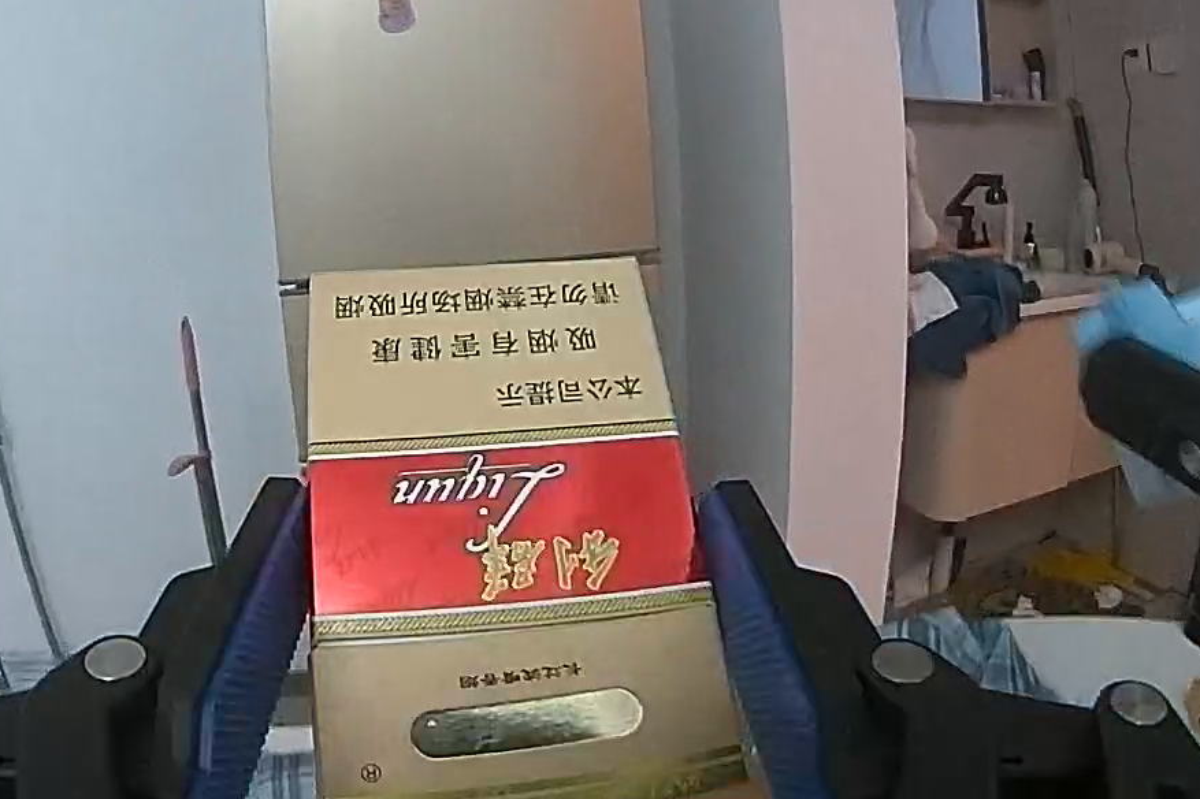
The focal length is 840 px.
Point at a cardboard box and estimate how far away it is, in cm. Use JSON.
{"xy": [512, 605], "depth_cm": 10.5}
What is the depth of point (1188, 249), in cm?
152.6
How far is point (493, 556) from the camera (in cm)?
10.9
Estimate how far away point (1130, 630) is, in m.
0.473
